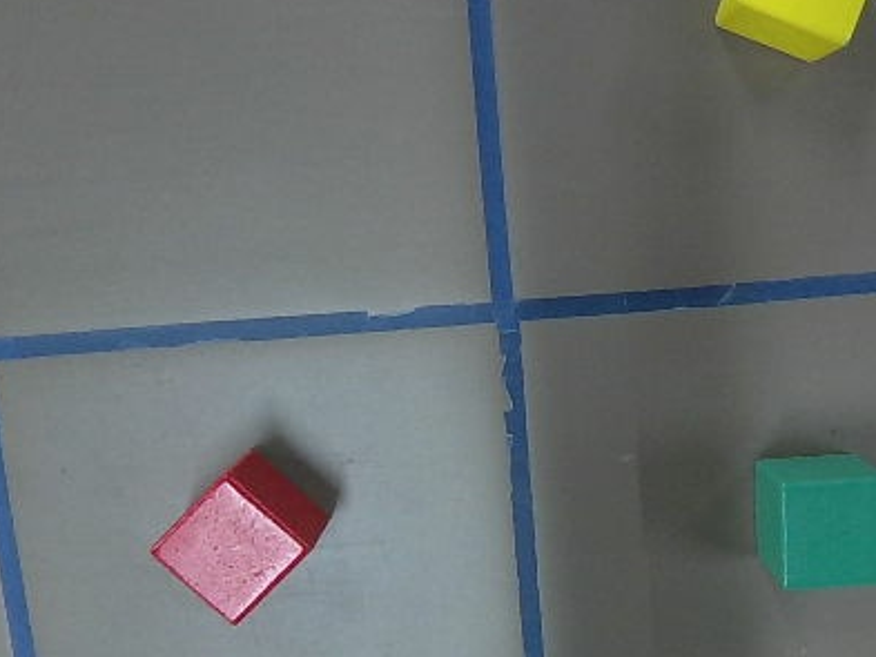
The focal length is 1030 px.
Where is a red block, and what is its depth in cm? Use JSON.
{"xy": [252, 524], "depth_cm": 43.6}
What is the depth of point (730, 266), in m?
0.48
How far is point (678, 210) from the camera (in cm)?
47.3
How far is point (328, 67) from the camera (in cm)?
45.3
